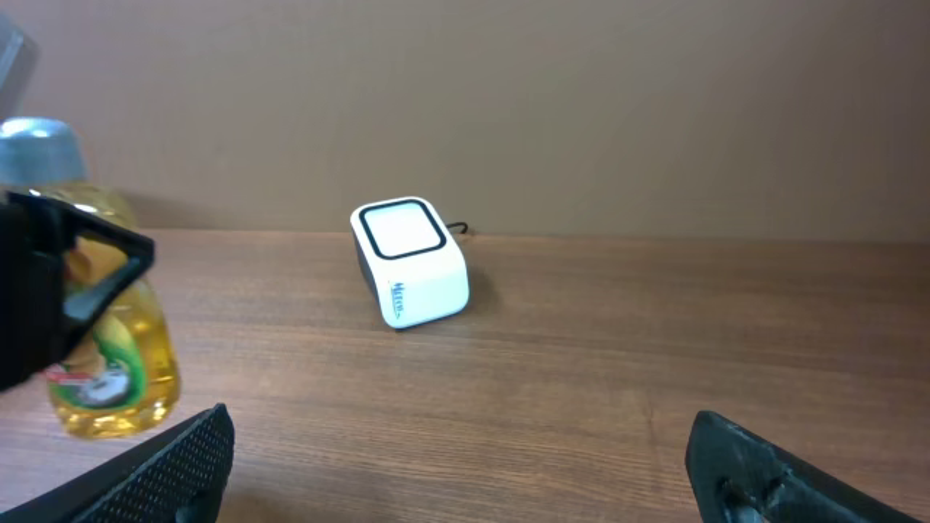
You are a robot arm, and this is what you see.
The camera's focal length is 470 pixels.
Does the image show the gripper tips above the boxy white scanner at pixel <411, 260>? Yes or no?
No
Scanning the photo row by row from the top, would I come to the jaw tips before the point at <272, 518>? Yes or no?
Yes
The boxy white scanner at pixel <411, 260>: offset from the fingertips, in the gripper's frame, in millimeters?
Left: 47 millimeters, then down: 112 millimeters, then forward: 329 millimeters
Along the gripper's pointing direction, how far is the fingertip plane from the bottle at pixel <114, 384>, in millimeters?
118 millimeters
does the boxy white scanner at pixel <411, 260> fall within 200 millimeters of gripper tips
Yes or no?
No
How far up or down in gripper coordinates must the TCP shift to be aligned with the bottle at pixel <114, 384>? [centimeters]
Down: 8.6 centimeters
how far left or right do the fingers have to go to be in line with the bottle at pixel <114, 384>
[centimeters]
Left: 17.8 centimeters
